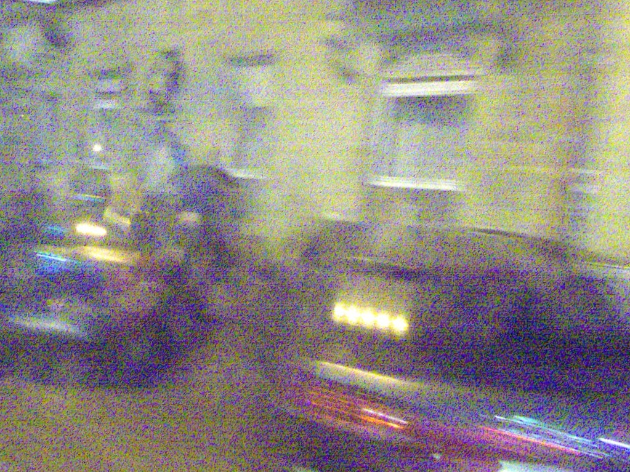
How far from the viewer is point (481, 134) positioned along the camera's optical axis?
864 cm

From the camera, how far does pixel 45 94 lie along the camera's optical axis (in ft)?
46.7

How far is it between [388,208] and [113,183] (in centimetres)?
638

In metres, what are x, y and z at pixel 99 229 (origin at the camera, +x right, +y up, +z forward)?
(-1.73, 0.05, 4.68)

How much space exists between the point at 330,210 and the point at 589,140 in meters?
3.65

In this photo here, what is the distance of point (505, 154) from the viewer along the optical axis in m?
8.48

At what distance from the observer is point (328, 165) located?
988 cm

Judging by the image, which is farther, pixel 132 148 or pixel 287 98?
pixel 132 148

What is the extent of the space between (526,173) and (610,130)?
102 cm

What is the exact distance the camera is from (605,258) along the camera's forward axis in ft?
25.7

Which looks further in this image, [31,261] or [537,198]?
[537,198]

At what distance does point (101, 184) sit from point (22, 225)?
8317mm

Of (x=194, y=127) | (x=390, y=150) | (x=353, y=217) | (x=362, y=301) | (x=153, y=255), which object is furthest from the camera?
(x=194, y=127)

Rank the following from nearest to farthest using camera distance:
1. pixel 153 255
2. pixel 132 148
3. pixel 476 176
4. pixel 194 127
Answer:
1. pixel 153 255
2. pixel 476 176
3. pixel 194 127
4. pixel 132 148

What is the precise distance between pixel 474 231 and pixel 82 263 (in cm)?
574

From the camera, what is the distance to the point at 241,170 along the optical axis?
11329 mm

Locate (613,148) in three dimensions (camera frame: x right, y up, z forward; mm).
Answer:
(3494, 1009, 7854)

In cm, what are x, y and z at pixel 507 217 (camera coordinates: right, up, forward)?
(247, 24, 844)

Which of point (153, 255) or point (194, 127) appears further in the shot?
point (194, 127)

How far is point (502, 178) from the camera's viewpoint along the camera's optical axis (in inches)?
334

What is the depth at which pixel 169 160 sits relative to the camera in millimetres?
13153

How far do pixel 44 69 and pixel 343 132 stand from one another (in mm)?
8494

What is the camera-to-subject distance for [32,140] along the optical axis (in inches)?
569
